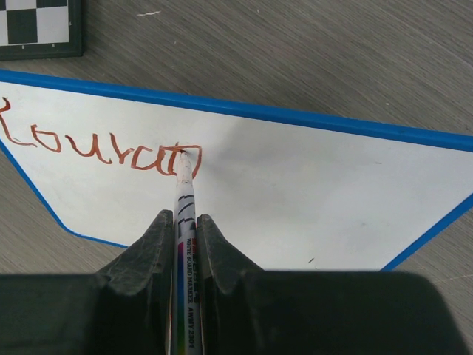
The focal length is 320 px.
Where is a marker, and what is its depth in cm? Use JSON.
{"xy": [185, 299], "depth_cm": 10.4}
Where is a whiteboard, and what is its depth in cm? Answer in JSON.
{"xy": [329, 191], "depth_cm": 18.6}
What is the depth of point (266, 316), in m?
0.033
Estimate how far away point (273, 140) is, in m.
0.166
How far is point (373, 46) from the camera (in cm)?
30.2
